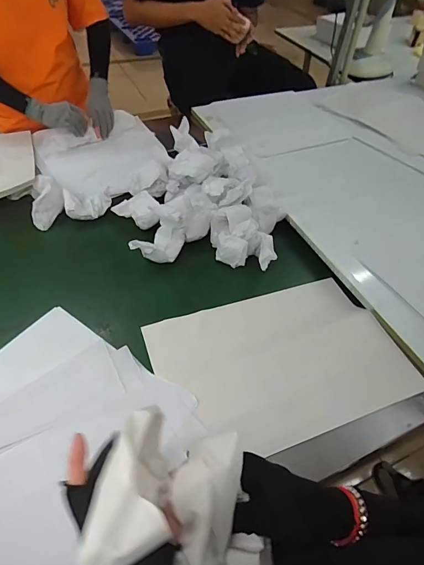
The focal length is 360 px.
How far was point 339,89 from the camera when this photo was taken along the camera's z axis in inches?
59.71

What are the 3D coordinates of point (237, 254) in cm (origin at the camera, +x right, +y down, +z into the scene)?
(5.9, -6.4, 83.2)

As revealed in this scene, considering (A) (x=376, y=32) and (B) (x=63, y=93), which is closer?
(B) (x=63, y=93)

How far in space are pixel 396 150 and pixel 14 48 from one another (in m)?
1.209

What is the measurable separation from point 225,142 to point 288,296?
21.56 inches

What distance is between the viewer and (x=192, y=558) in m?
0.275

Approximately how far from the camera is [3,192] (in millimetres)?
1008

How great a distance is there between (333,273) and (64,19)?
1.088 meters

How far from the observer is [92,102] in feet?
3.751

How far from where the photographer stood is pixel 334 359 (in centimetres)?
80.4

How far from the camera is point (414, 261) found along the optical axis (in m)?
1.137

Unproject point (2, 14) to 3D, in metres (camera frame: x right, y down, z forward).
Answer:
(-0.567, -0.726, 0.982)

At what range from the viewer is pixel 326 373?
802mm

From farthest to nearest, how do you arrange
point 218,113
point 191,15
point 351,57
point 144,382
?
point 351,57, point 191,15, point 218,113, point 144,382

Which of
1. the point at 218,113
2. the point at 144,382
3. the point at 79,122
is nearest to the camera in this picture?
the point at 144,382

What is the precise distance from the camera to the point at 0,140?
3.606 ft

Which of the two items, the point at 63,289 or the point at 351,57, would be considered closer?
the point at 63,289

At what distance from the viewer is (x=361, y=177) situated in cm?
121.3

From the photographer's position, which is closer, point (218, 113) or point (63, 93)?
point (63, 93)

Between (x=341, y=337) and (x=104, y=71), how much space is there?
1096 millimetres

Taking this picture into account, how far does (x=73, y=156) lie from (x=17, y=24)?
366 millimetres

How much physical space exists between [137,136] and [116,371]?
31.55 inches

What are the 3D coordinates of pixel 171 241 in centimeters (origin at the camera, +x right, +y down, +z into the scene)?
(-9.8, -9.7, 86.4)
